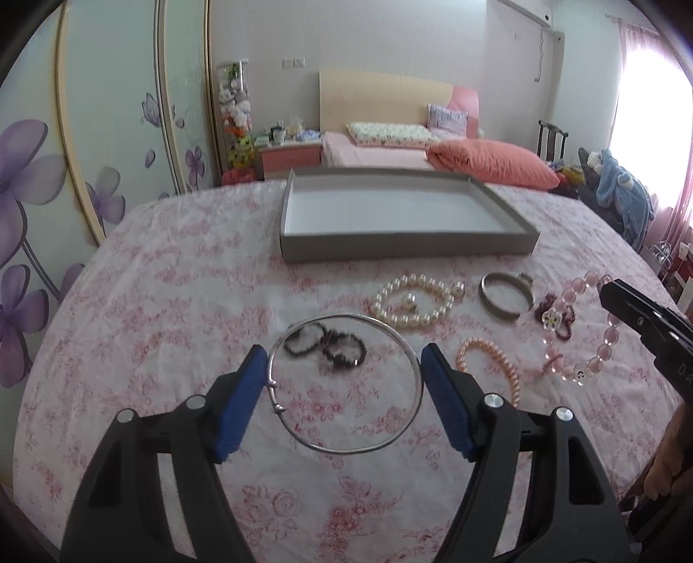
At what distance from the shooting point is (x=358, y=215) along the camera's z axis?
1.138 ft

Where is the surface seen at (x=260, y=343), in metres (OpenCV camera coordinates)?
(-0.067, 0.048, 0.198)

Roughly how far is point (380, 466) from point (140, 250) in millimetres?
380

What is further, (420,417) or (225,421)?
(420,417)

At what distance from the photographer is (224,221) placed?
0.34 meters

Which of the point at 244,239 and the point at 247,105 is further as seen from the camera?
the point at 247,105

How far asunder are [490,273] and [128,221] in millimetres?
576

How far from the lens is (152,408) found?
5.66 inches

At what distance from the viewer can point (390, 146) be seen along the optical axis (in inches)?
66.70

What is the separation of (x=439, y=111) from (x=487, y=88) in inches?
29.66

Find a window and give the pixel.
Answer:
(649, 99)

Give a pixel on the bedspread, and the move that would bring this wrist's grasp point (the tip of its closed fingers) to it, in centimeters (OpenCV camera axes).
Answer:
(173, 303), offset (-17.0, -1.4, 9.3)

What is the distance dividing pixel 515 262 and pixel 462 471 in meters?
0.26

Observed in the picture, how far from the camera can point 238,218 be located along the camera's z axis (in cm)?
34.4

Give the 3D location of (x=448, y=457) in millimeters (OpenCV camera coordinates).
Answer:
(66, 112, 134)

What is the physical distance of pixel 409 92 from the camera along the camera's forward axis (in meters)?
1.79

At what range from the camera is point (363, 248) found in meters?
0.27

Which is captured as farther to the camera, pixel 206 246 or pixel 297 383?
pixel 206 246

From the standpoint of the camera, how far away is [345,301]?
0.23 metres
